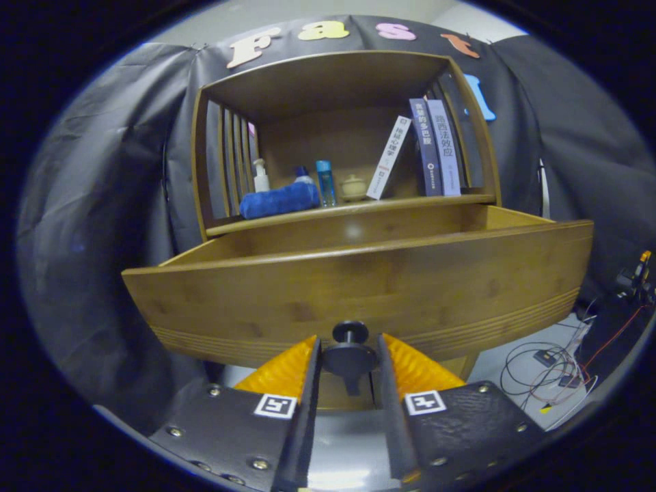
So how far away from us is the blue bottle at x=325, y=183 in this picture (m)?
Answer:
That's 0.604 m.
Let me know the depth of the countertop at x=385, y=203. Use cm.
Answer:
Looks like 34.2 cm.
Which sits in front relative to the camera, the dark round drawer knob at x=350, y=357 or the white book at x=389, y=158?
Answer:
The dark round drawer knob, it seems.
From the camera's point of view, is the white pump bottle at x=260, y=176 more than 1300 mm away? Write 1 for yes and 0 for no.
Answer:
0
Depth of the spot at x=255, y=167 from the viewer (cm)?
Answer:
The camera is 60.6 cm from the spot at x=255, y=167.
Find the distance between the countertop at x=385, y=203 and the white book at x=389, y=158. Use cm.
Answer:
Close to 21.3 cm.
